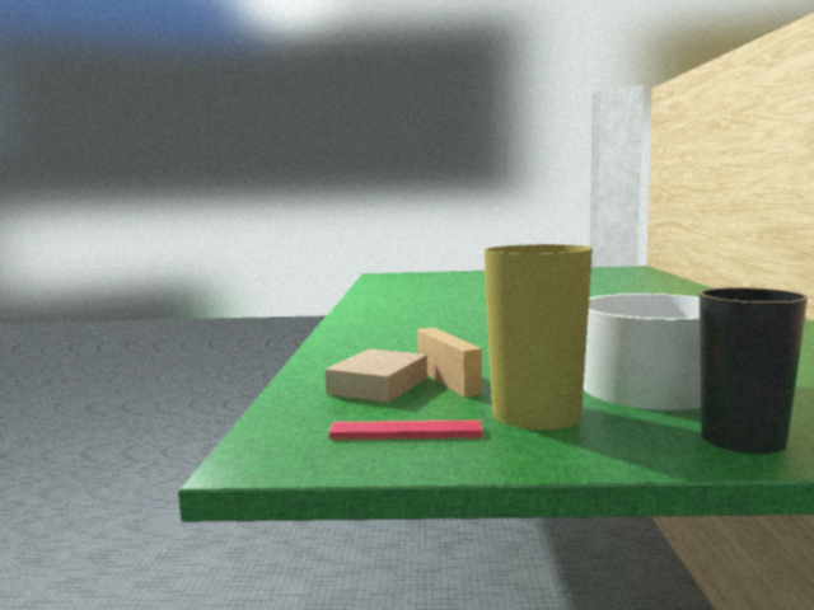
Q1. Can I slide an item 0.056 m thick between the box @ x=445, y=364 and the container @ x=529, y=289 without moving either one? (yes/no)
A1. no

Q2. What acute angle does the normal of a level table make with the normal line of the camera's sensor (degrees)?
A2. 80 degrees

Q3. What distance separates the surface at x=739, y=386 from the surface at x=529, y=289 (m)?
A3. 0.200 m

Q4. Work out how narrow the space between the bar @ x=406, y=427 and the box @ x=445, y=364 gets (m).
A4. 0.095 m

